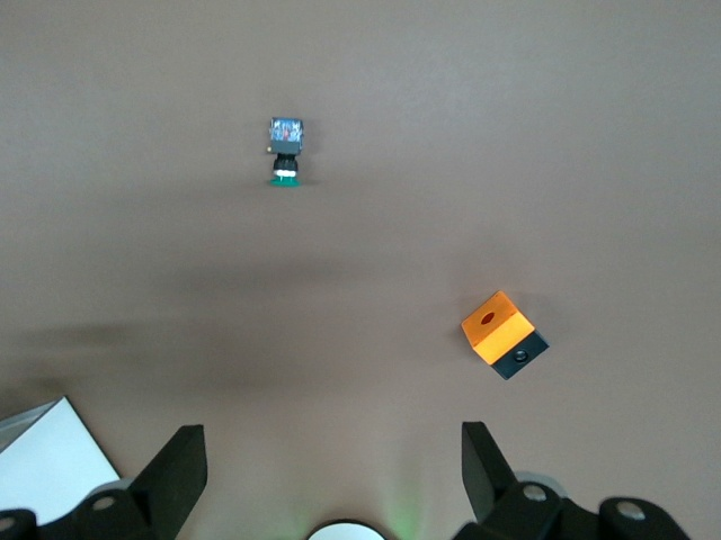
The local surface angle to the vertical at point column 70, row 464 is 5 deg.
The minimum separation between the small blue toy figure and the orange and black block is 27.9 cm.
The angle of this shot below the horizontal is 72 deg.
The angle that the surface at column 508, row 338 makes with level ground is 5 deg.
